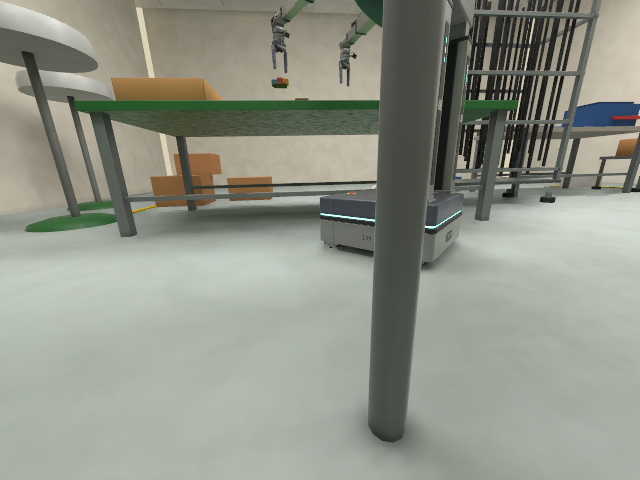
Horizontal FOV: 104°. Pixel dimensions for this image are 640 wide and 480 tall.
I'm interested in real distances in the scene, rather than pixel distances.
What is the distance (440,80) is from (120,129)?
18.378 ft

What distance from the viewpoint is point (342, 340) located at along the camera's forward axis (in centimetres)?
59.5

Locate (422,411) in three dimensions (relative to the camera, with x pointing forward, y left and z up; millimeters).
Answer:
(419, -172, -288)

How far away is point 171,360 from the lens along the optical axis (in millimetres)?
546

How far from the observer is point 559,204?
2.438 meters

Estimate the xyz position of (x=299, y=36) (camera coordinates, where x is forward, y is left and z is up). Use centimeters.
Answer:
(590.3, 48.5, 481.9)

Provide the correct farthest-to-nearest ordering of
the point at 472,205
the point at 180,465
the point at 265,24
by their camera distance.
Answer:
the point at 265,24 → the point at 472,205 → the point at 180,465

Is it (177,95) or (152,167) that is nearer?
(177,95)

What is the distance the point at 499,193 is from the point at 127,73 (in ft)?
22.283

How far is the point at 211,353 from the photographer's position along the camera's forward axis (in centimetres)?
56.4

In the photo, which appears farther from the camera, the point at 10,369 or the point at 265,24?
the point at 265,24

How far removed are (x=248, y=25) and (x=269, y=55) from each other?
28.75 inches

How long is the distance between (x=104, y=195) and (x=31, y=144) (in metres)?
1.162

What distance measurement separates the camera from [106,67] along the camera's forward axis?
166.19 inches

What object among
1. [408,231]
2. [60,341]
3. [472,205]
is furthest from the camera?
[472,205]

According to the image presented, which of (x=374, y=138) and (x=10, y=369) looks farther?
(x=374, y=138)

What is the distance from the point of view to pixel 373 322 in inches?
13.46

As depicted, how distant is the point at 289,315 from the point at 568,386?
59.8 cm

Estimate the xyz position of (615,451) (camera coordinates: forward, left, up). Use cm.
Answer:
(35.4, -42.0, -30.1)

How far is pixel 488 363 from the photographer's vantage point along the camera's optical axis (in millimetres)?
516

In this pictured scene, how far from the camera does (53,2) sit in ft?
10.895

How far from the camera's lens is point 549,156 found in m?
5.841

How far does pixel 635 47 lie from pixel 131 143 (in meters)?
9.183
